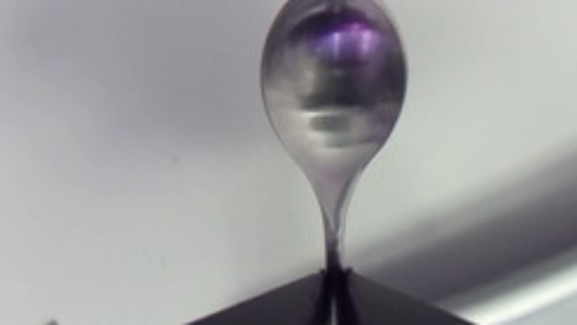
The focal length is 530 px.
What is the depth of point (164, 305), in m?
0.182
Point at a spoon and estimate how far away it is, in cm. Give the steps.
Position in the image: (332, 68)
Opposite edges: (274, 127), (393, 127)
Span in the image = 393 − 274 = 119 px
Actual span ≈ 2.2 cm
Depth = focal length × actual span ÷ span in the image = 530 × 2.2 ÷ 119 = 9.8 cm
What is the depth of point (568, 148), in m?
0.190
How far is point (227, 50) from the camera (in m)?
0.183
